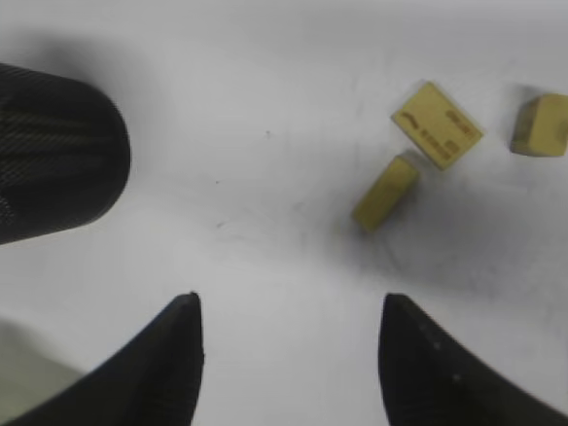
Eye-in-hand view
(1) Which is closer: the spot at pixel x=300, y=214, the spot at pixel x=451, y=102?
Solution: The spot at pixel x=451, y=102.
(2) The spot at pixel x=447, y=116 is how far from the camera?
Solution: 7.6 inches.
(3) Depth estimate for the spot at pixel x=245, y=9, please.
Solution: 8.8 inches.
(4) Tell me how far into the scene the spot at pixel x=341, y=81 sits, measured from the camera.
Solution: 8.5 inches.
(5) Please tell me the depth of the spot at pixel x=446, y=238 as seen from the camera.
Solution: 8.3 inches.
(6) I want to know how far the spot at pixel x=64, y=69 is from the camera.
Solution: 9.8 inches.
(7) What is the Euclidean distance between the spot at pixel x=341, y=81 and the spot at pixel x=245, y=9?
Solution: 2.3 inches.
